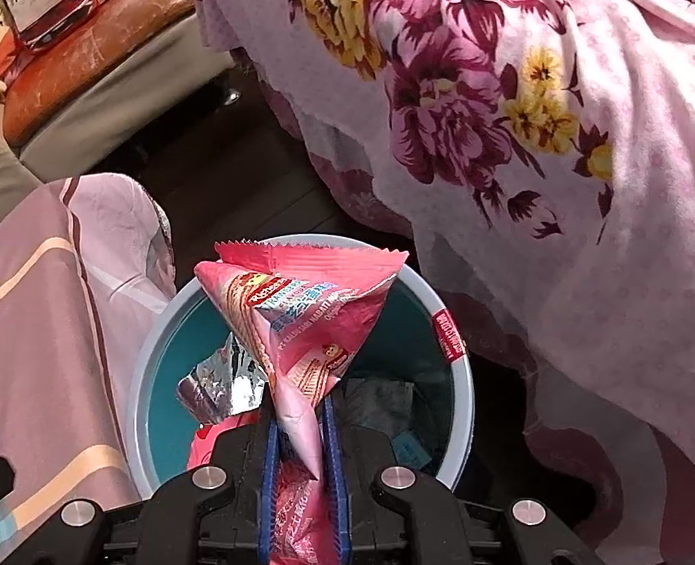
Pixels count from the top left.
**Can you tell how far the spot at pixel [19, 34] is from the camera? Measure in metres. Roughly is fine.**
0.84 m

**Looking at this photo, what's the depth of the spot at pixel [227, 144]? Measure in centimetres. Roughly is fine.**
114 cm

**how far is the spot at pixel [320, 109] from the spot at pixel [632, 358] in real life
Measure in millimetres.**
377 mm

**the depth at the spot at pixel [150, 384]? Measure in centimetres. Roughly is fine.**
29 cm

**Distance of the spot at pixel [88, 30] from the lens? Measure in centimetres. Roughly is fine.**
88 cm

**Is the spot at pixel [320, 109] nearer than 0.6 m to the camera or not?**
yes

